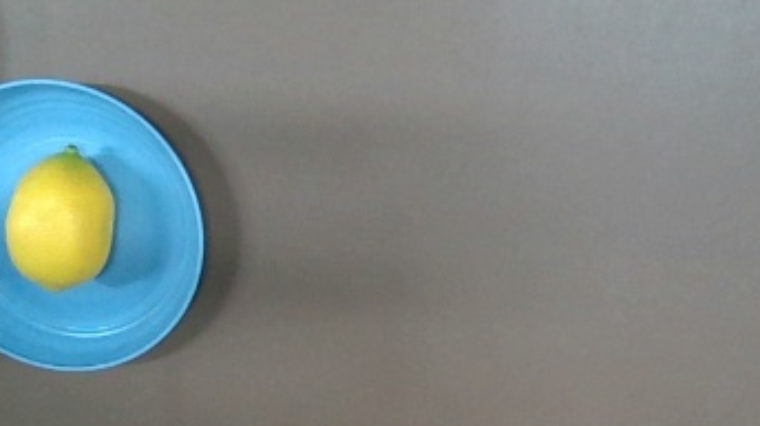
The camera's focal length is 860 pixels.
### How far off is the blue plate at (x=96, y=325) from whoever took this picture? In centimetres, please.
Close to 58.8 centimetres.

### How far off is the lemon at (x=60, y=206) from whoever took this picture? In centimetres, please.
Close to 51.9 centimetres.

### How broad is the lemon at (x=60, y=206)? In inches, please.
Around 2.7 inches across.

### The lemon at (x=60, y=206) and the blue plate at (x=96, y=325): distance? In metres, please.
Around 0.106 metres, point to point.

